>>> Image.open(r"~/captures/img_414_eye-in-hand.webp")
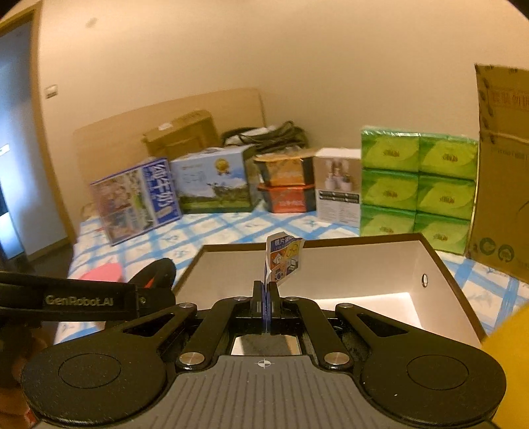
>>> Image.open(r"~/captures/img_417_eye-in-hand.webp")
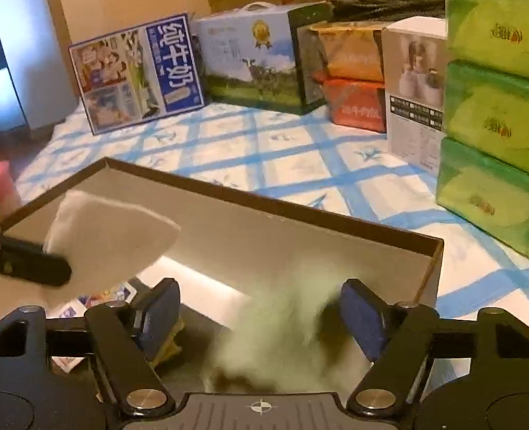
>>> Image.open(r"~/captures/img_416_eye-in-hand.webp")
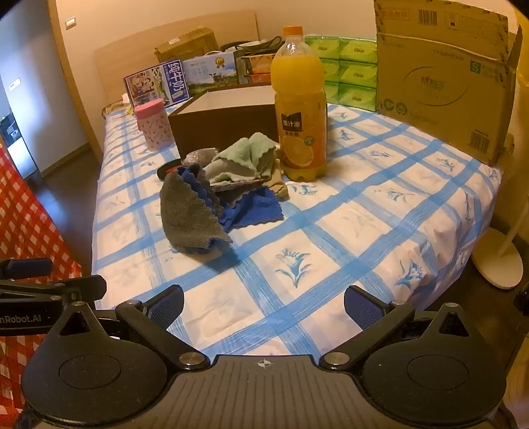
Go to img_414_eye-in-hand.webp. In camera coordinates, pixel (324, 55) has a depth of 107.2 cm.
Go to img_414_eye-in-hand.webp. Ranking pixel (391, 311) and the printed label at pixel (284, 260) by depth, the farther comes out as pixel (391, 311).
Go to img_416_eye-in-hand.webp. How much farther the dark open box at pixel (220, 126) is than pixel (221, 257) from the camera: 14.4 cm.
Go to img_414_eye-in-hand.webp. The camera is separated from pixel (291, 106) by 145.9 cm.
